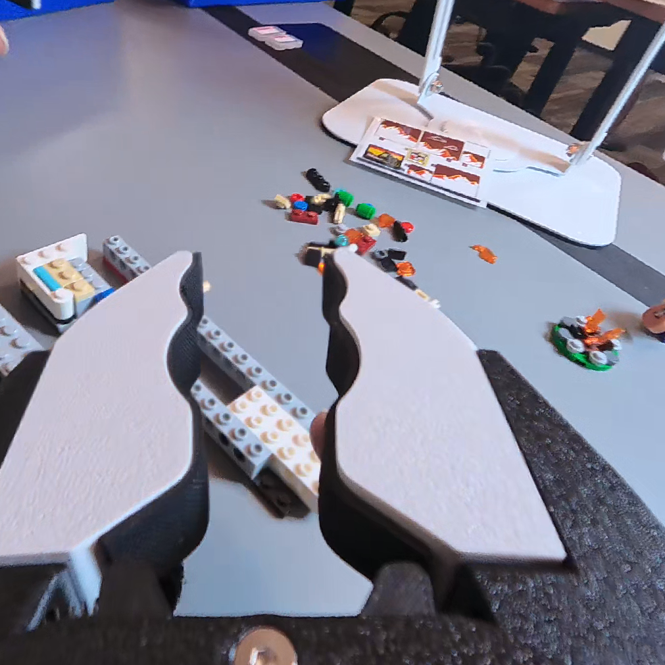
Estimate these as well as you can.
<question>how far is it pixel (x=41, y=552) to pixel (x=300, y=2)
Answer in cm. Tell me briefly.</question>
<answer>The distance from pixel (x=41, y=552) to pixel (x=300, y=2) is 72.8 cm.</answer>
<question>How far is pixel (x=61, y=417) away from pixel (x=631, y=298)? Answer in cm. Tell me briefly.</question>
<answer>Taking depth into account, pixel (x=61, y=417) and pixel (x=631, y=298) are 34.6 cm apart.</answer>
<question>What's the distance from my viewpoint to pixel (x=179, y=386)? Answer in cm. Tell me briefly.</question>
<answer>The estimated depth of pixel (x=179, y=386) from the camera is 9.8 cm.</answer>
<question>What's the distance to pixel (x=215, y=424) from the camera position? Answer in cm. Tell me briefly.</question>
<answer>The distance from the camera to pixel (x=215, y=424) is 18.6 cm.</answer>
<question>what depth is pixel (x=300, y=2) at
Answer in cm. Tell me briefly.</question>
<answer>The distance from the camera to pixel (x=300, y=2) is 63.7 cm.</answer>
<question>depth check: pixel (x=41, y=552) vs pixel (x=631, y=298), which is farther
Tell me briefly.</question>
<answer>As for pixel (x=41, y=552) and pixel (x=631, y=298), the farther away is pixel (x=631, y=298).</answer>
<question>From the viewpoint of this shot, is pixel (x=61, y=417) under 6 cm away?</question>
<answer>no</answer>
